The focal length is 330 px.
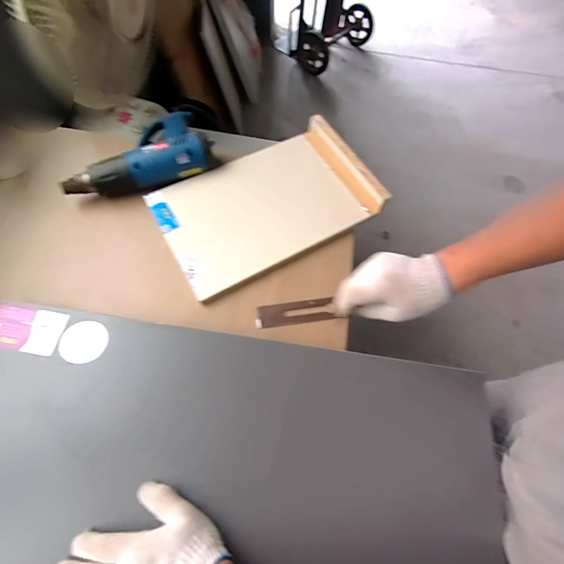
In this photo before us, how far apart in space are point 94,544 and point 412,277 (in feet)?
1.577

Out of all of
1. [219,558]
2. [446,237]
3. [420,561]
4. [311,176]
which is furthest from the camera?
[446,237]

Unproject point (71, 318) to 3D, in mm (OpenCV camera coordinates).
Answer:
(-314, 55, 499)

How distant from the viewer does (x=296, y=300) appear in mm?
572

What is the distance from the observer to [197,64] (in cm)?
139.5

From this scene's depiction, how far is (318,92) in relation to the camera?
196.4 centimetres

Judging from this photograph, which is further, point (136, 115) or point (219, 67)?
point (219, 67)

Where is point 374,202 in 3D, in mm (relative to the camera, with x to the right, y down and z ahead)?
(174, -149, 627)

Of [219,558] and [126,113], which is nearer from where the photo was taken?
[219,558]

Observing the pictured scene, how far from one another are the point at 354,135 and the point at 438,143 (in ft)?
1.533

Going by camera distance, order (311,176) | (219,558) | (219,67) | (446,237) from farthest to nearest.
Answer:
(446,237) → (219,67) → (311,176) → (219,558)

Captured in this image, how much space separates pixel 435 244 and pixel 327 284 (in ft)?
5.248

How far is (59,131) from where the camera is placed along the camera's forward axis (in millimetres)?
712

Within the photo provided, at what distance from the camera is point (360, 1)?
1.910 metres

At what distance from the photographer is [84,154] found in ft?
2.281

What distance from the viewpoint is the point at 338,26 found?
77.11 inches

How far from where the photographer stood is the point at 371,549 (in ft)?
1.391

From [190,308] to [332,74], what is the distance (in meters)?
1.934

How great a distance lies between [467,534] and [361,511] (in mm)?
131

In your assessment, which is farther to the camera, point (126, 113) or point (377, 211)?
point (126, 113)

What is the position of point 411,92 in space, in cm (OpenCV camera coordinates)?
(75.6, -111.0, 195.2)

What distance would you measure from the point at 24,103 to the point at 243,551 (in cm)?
93.8

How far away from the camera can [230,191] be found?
632 millimetres
